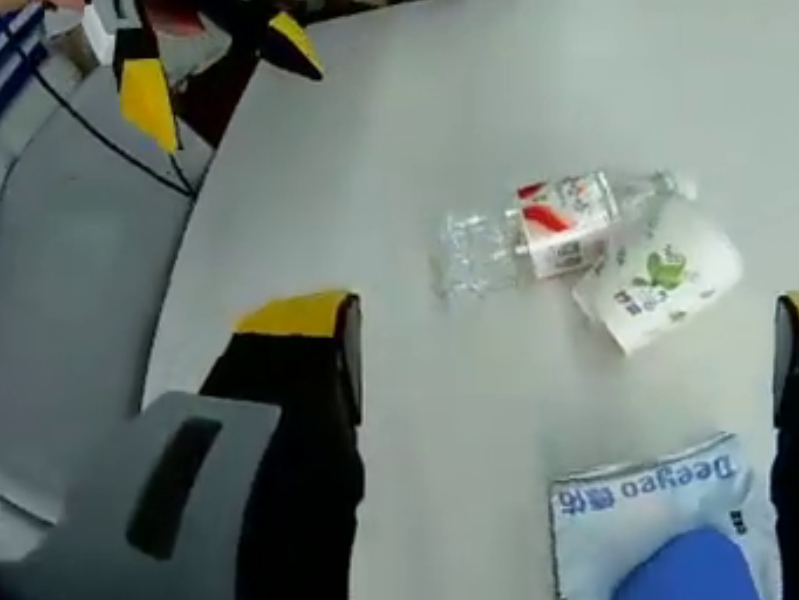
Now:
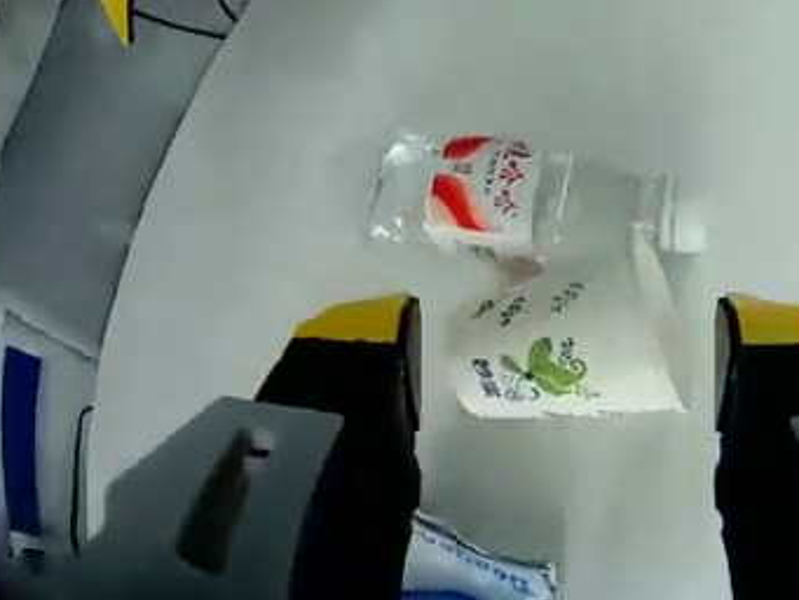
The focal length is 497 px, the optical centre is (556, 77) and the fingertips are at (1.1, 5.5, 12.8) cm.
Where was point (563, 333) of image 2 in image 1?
[662, 244]
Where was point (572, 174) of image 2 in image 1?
[610, 182]
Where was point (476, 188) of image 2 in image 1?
[557, 205]
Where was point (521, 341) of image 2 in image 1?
[639, 264]
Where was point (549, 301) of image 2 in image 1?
[642, 236]
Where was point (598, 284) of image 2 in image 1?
[667, 212]
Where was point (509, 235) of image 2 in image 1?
[590, 225]
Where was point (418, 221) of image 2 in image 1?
[511, 252]
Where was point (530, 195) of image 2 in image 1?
[594, 196]
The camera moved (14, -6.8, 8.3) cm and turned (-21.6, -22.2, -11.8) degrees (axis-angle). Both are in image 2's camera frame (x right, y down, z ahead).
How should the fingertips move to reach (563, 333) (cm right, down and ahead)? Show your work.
Match in image 1: (662, 244)
Lens distortion: noticeable, but triangulation still works here
With the camera's turn undone = (662, 244) rotated by (21.6, 22.2, 11.8) degrees = (856, 101)
Parallax in x = 856 - 563 = 293 px
Pixels from centre = 856 - 556 = 300 px
Depth = (focal length * move right - pixels from centre * move ahead) / parallax = (497 * 14 - 300 * 8.3) / 293 = (6958 - 2490) / 293 = 4468 / 293 = 15.2 cm
Right of the camera ~ 0.2 cm
Down from the camera ~ 8.7 cm
Offset = (right, down, depth) - fingertips = (0.2, 8.7, 15.2) - (1.1, 5.5, 12.8) = (-0.9, 3.2, 2.4) cm
Is that point where the fingertips would close? no
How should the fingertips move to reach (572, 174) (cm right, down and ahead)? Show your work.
Match in image 1: (610, 182)
Lens distortion: small
With the camera's turn undone = (610, 182) rotated by (21.6, 22.2, 11.8) degrees = (817, 24)
Parallax in x = 817 - 572 = 245 px
Pixels from centre = 817 - 556 = 261 px
Depth = (focal length * move right - pixels from centre * move ahead) / parallax = (497 * 14 - 261 * 8.3) / 245 = (6958 - 2166.3) / 245 = 4791.7 / 245 = 19.6 cm
Right of the camera = (x - centre x) * depth / focal length = (572 - 556) * 19.6 / 497 = 0.6 cm
Down from the camera = (y - centre y) * depth / focal length = (174 - 77) * 19.6 / 497 = 3.8 cm
Offset = (right, down, depth) - fingertips = (0.6, 3.8, 19.6) - (1.1, 5.5, 12.8) = (-0.5, -1.7, 6.8) cm
Is that point where the fingertips would close? no
